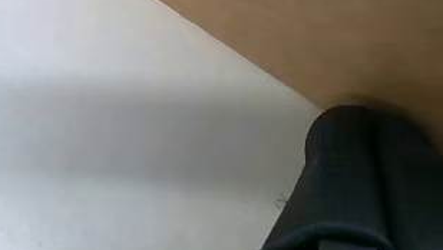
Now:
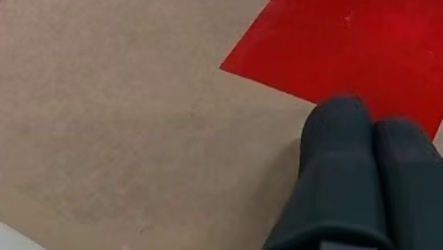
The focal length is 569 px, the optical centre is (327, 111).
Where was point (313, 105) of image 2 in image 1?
moved
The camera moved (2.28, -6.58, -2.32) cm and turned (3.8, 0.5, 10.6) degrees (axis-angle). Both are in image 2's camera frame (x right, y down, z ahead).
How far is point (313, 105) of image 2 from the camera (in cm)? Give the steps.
Match in image 1: it moved, so can't triangulate
Estimated depth ≈ 11.3 cm
